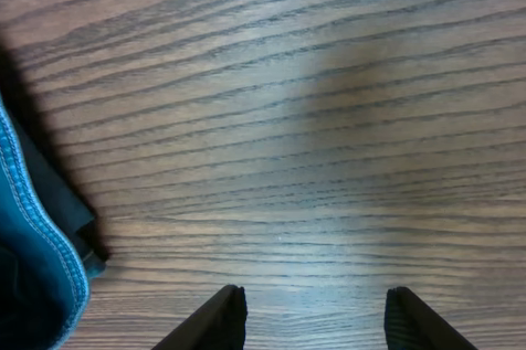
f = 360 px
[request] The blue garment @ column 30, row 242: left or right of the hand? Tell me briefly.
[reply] Left, no doubt.
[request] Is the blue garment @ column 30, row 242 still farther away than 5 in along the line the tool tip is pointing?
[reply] nope
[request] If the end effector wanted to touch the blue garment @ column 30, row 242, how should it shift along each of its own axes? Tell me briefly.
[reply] It's 5.8 in left, 1.5 in down and 3.2 in forward.
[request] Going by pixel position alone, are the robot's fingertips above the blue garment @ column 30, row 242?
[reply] Nope.
